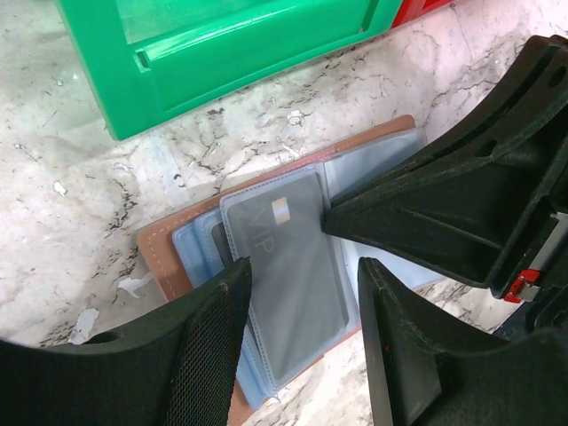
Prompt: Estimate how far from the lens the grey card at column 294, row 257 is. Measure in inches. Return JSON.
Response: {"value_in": 7.1}

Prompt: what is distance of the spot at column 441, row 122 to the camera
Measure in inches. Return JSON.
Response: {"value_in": 9.1}

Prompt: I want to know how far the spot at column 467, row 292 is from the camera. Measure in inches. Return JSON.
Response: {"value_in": 10.7}

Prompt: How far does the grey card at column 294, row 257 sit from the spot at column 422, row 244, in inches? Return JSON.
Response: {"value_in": 2.4}

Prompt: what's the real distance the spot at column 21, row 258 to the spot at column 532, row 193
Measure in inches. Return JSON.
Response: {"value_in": 7.3}

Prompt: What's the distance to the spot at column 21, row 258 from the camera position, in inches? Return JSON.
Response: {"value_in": 5.4}

